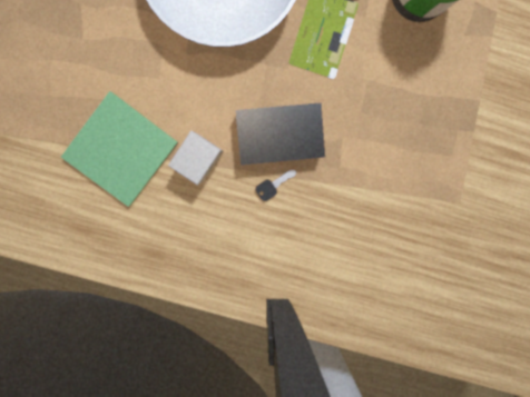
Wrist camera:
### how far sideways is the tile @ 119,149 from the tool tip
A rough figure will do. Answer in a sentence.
The off-center distance of the tile @ 119,149 from the gripper centerline is 12 cm left.

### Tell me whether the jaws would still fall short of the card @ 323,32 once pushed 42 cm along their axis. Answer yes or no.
No

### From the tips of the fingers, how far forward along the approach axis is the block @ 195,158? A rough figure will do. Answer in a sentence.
Along where the gripper points, the separation between its tips and the block @ 195,158 is 22 cm.

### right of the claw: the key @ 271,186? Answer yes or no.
Yes

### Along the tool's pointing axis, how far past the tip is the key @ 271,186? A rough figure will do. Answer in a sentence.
The fingertips would draw even with the key @ 271,186 after a forward move of 26 cm.

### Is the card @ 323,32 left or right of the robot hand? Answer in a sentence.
The card @ 323,32 lies to the gripper's right.

